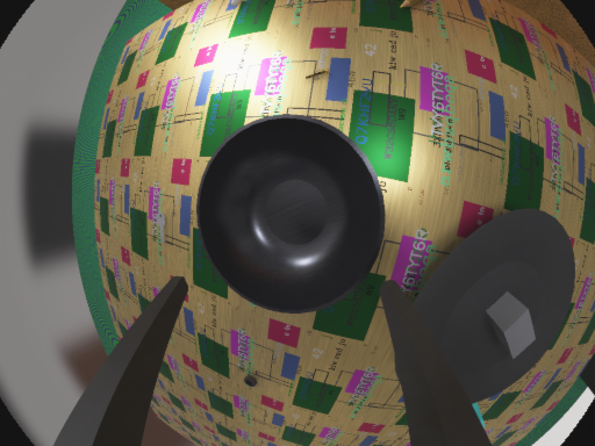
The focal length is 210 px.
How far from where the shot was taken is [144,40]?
23.5 centimetres

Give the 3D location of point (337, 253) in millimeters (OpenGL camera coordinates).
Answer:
(32, -25, -169)

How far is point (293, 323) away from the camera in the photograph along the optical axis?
0.207 meters

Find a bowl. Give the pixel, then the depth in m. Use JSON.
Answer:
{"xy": [291, 214], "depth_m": 0.187}

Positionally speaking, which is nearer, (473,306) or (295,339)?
(473,306)

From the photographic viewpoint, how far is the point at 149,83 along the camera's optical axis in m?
0.234

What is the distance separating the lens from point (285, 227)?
19.0 cm

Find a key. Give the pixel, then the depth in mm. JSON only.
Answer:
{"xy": [162, 224], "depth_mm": 244}

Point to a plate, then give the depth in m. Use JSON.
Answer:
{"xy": [487, 280], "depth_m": 0.138}

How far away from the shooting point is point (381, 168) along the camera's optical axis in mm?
163

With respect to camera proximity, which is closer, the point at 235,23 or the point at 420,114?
the point at 420,114

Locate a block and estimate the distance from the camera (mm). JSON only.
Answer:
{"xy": [509, 323], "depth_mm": 103}

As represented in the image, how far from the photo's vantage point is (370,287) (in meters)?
0.179

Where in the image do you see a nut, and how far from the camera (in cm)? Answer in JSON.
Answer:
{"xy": [250, 380], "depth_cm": 23.3}

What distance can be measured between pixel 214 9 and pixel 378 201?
1.145 ft

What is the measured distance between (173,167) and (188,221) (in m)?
0.071

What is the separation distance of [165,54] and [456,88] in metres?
0.392

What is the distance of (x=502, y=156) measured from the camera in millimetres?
123

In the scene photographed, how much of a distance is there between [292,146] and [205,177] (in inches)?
2.91

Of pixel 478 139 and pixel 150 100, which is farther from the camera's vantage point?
pixel 150 100

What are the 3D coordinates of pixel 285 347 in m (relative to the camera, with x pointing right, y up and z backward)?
(-0.014, -0.142, -0.216)

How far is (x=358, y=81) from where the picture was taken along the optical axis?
0.156m
